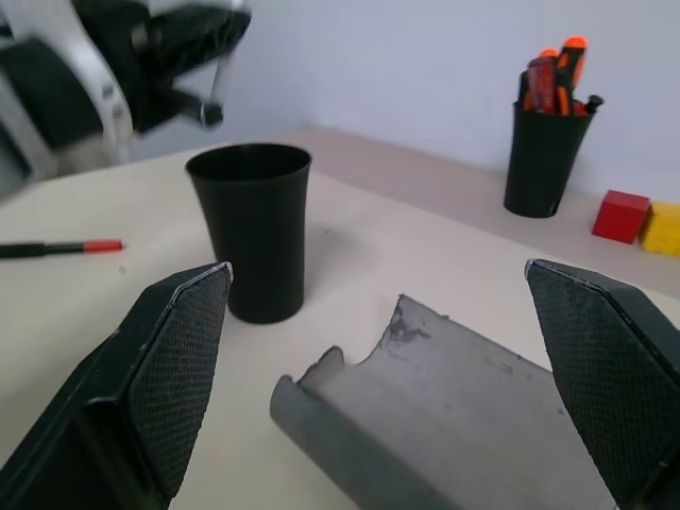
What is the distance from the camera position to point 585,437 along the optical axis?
0.077 m

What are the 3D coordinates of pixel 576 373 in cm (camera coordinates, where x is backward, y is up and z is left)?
(-8.0, -2.3, -4.6)

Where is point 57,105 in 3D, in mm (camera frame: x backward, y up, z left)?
(-176, 63, 118)

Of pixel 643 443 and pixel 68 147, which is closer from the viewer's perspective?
pixel 643 443

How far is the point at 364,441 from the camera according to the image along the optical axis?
0.184m

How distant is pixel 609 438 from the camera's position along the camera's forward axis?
0.070m

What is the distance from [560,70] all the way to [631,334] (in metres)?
0.451

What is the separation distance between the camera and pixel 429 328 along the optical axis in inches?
10.50

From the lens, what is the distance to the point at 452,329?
10.32 inches

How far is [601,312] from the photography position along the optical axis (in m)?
0.072

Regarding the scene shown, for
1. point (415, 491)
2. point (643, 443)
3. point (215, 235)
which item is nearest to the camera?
point (643, 443)

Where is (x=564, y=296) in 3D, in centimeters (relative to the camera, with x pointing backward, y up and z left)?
(-8.4, -0.9, -4.6)

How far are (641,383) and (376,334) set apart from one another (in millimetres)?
239

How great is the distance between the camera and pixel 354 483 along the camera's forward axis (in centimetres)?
19.3

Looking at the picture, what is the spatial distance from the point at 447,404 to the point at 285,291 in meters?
0.130

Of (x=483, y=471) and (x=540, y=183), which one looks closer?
(x=483, y=471)

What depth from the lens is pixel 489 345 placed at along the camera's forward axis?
265mm

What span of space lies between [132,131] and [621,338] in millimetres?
217

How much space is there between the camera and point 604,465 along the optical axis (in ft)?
0.234

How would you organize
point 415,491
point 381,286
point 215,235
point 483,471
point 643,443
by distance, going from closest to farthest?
point 643,443 → point 415,491 → point 483,471 → point 215,235 → point 381,286

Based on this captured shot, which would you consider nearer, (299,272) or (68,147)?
(68,147)

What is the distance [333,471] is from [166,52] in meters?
0.222

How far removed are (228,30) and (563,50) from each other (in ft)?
1.210
